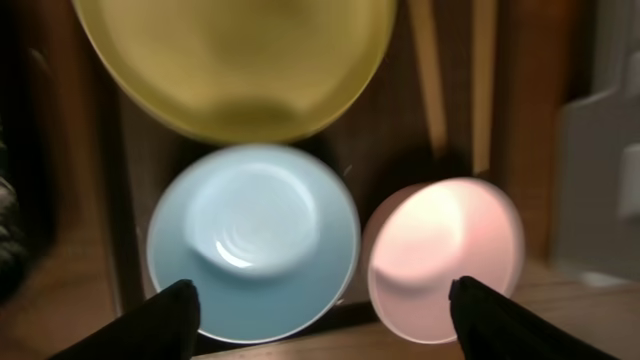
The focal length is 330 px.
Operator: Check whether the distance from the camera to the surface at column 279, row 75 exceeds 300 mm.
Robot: No.
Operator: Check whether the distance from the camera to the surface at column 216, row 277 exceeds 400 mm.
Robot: No.
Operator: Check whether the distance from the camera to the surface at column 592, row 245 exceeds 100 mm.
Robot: Yes.
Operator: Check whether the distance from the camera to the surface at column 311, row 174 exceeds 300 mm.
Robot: No.
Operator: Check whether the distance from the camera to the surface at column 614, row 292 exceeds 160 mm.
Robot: Yes.
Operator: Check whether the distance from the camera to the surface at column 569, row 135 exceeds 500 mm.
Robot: No.
